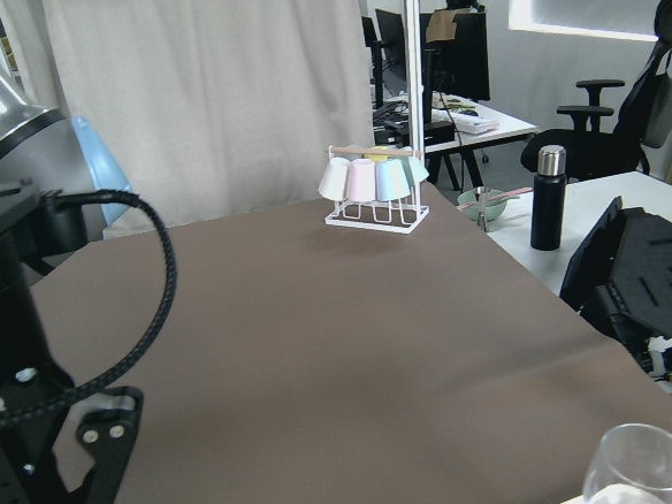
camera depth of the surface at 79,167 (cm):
29.9
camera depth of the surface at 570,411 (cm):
69.7
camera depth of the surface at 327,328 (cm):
92.9
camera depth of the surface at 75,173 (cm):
29.7
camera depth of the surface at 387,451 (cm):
67.4
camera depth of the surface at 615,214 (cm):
103.4
